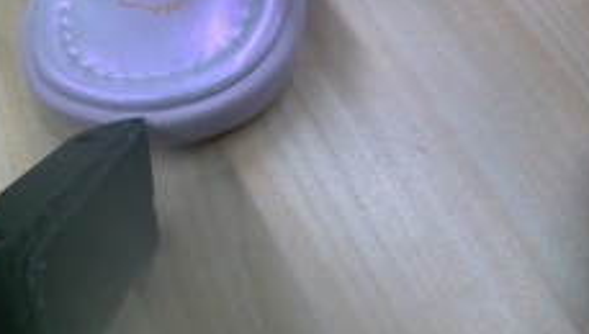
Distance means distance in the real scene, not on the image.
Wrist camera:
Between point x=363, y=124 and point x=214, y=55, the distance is 0.031 m.
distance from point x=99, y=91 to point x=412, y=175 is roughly 0.058 m
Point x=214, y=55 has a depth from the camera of 0.100 m.
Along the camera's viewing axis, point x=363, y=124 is 0.109 m out.
